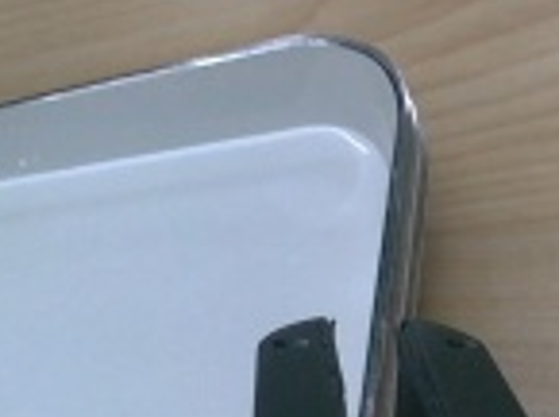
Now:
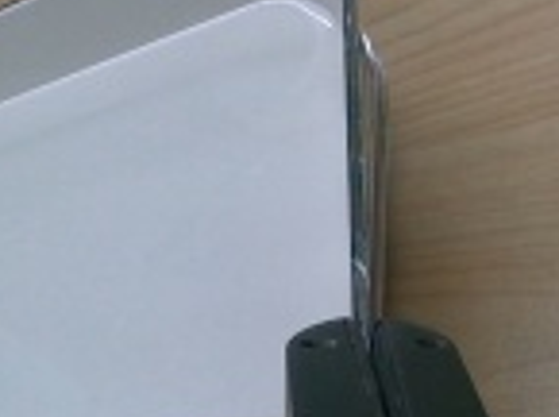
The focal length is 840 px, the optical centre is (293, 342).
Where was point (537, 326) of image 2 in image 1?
out of view
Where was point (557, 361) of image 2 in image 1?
out of view
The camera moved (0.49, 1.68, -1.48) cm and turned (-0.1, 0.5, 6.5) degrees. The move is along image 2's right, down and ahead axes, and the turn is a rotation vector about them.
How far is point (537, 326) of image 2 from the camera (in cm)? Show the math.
Match in image 1: out of view, so can't triangulate
Depth by eye ~ 15.2 cm
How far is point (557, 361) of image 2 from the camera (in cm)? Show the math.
Match in image 1: out of view, so can't triangulate
Depth by eye ~ 14.8 cm
